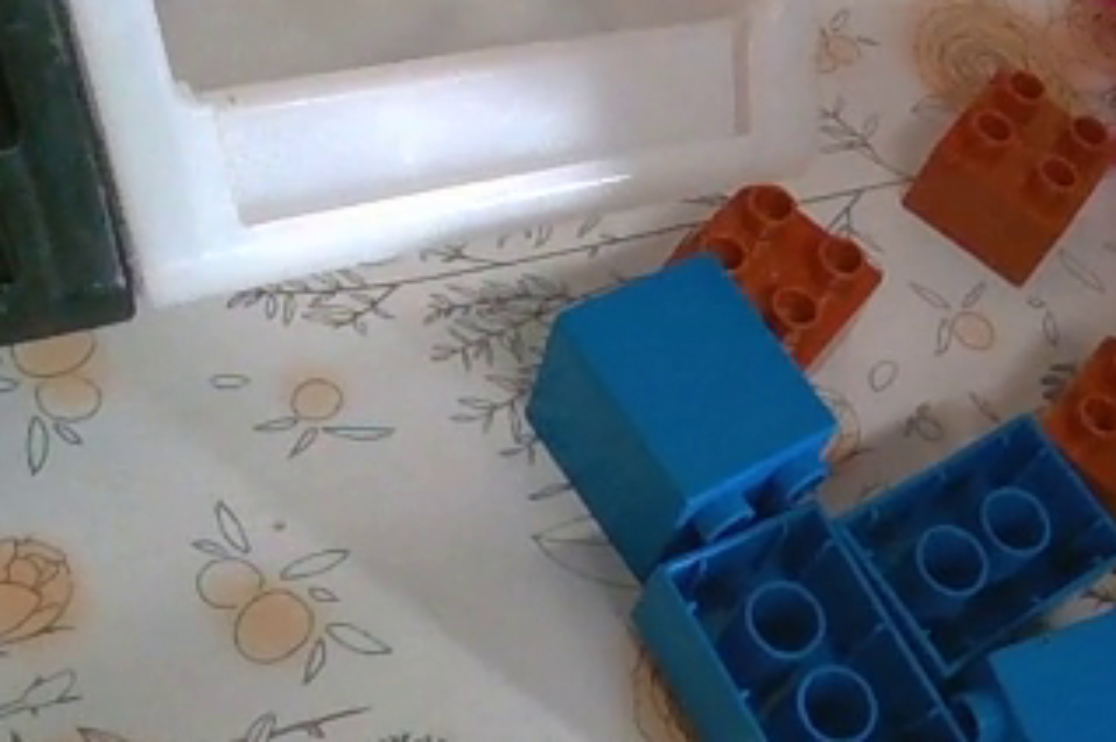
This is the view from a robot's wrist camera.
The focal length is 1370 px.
To crop this photo so the long blue lego @ column 984, row 540 is cut out but the blue brick @ column 673, row 407 stays in, which side should be trimmed: left or right? right
Looking at this photo, which side of the blue brick @ column 673, row 407 holds the long blue lego @ column 984, row 540, right or left? right
If you stood in front of the camera looking at it, would the brown-orange lego @ column 1016, row 169 be on your right? no
